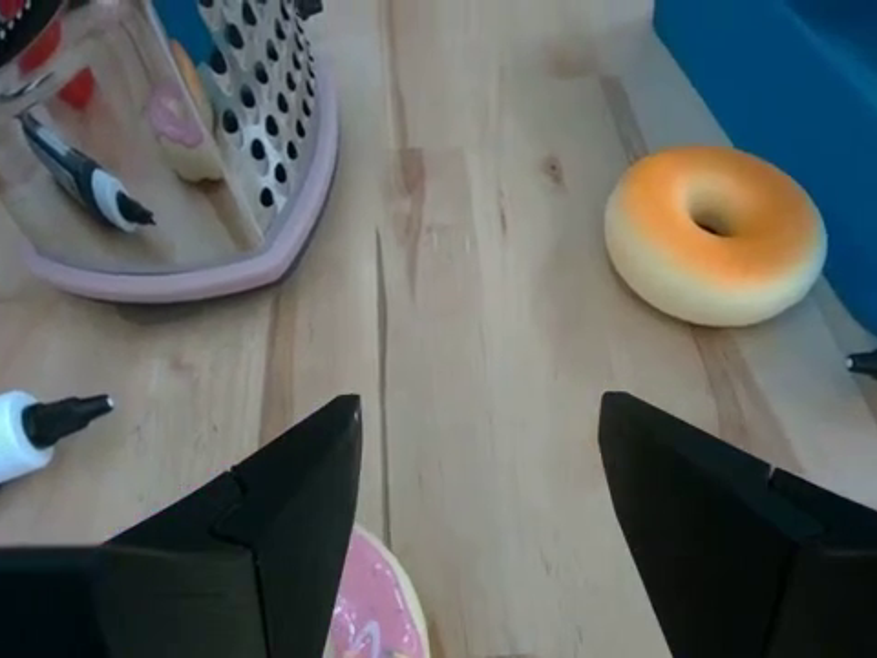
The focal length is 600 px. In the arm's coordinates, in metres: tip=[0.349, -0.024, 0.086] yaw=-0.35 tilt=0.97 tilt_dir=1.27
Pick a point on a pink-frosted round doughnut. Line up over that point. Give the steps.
Pink-frosted round doughnut: at (368, 613)
Going straight down, the gripper lands at: (490, 556)
Gap right in the picture ≈ -0.034 m
Gap up in the picture ≈ -0.021 m
Picture right, in the arm's axes = (cos(yaw), sin(yaw)) = (cos(-0.35), sin(-0.35)) = (0.939, -0.343)
Picture up, in the arm's axes = (-sin(yaw), cos(yaw)) = (0.343, 0.939)
Move = gap right × picture right + gap up × picture up = -0.034 × (0.939, -0.343) + (-0.021) × (0.343, 0.939) = (-0.039, -0.008) m
Target = tip + move = (0.349, -0.024) + (-0.039, -0.008) = (0.310, -0.032) m
Length of the move = √((-0.039)² + (-0.008)²) = 0.040 m
Lined up before the move (within 0.02 m)? 0.040 ≥ 0.02, so no
